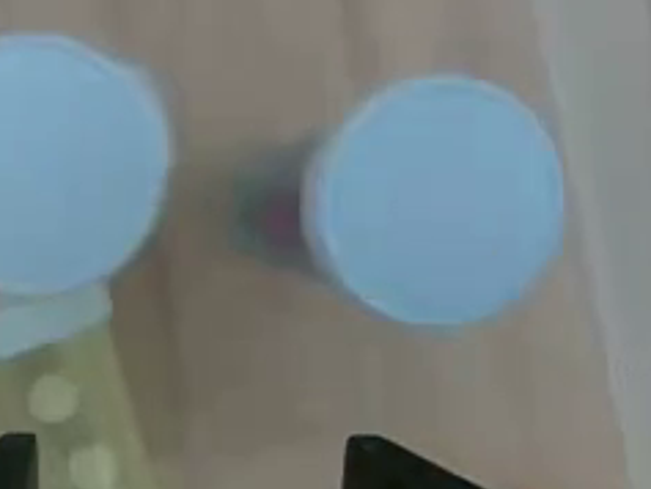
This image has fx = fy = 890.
| closer to viewer the point at (53, 465) vs the point at (325, 410) | The point at (53, 465). |
| further back: the point at (34, 152) or the point at (638, 353) | The point at (638, 353). |
| measured distance the point at (53, 465) to the point at (248, 210) | 5.6 centimetres. |
| the point at (204, 94) z-depth | 15.7 centimetres. |
| camera depth of the point at (248, 210) | 16.0 centimetres. |
